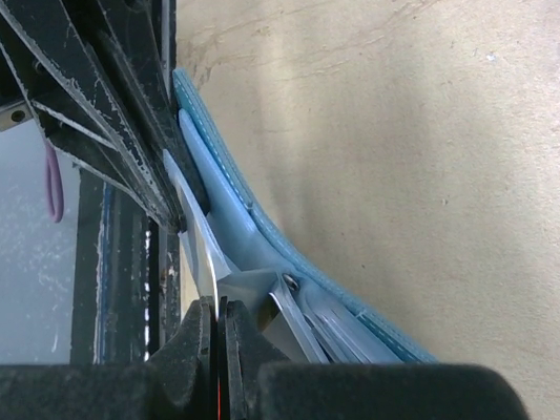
depth gap pixel <525, 234> vs pixel <152, 34>: 0.029 metres
